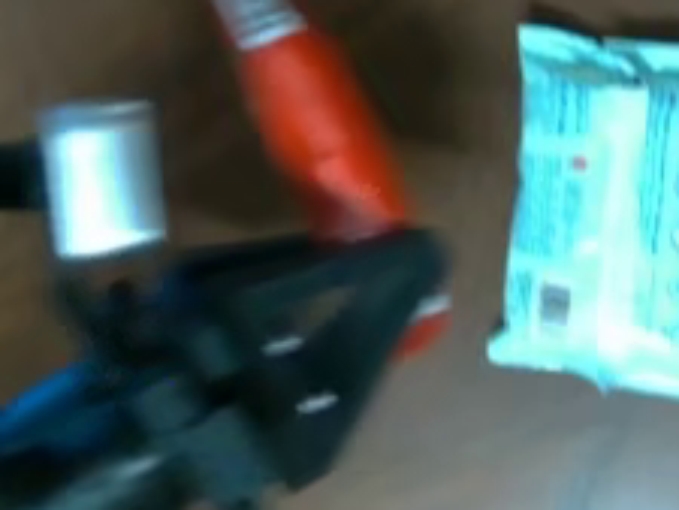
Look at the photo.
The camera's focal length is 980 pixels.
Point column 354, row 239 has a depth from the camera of thirty-one centimetres.
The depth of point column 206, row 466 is twenty-six centimetres.
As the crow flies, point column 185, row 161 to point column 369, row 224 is seventeen centimetres.
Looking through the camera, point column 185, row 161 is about forty-six centimetres away.
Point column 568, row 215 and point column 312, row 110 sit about twelve centimetres from each other.
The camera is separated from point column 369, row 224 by thirty-one centimetres.
